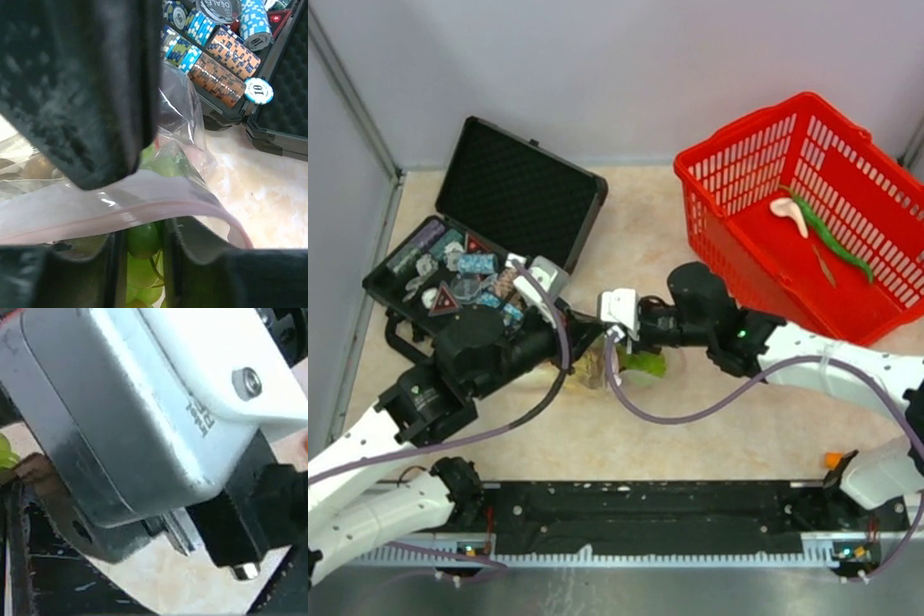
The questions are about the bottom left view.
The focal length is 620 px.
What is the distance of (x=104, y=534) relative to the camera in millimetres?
157

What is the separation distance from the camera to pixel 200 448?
0.418 feet

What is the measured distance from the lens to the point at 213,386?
123mm

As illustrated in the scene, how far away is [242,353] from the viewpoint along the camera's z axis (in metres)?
0.126

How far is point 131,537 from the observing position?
16.3 cm

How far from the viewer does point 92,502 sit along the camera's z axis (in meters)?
0.142

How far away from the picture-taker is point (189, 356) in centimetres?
12.3
